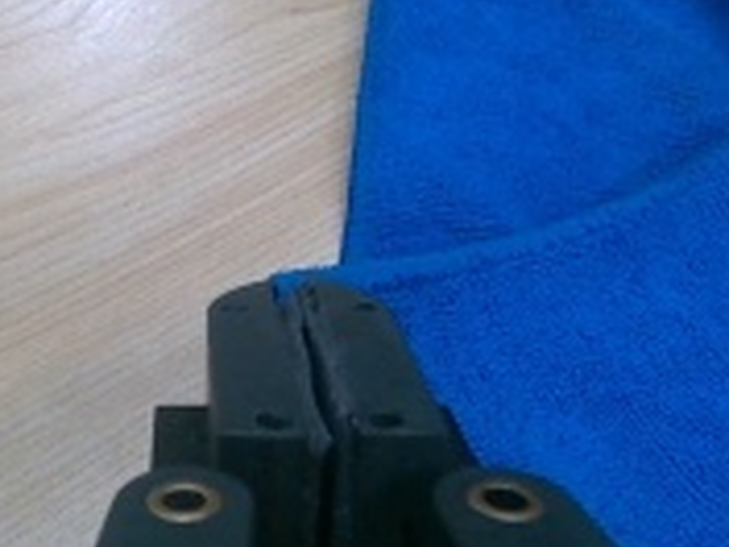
point [10, 72] distance from viewpoint:
0.232 m
closest between point [523, 544] and point [97, 499]:
point [523, 544]
distance from camera to point [333, 466]:
0.081 m
viewer distance to point [660, 118]:
0.248 m
distance camera to point [652, 470]:
0.181 m
point [101, 200] camera depth:
0.210 m
